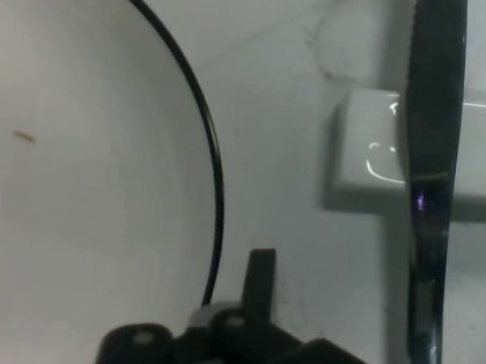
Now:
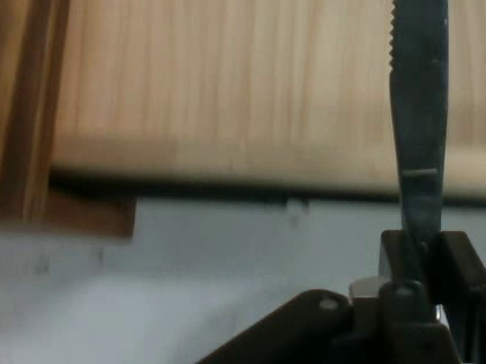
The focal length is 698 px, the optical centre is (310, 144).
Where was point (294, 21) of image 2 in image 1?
out of view
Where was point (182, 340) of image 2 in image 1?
out of view
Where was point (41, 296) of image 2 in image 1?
out of view
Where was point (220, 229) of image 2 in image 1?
out of view
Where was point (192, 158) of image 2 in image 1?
out of view
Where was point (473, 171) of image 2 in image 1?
out of view
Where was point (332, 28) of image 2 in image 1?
out of view
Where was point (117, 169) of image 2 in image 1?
out of view
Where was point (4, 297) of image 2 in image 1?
out of view
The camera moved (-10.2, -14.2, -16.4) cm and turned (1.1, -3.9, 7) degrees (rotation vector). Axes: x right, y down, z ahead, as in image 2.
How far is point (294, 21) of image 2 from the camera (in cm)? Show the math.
In image 1: out of view, so can't triangulate
Depth by eye ≈ 44.2 cm
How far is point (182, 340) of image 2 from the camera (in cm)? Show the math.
In image 1: out of view, so can't triangulate
Depth by eye ≈ 40.7 cm
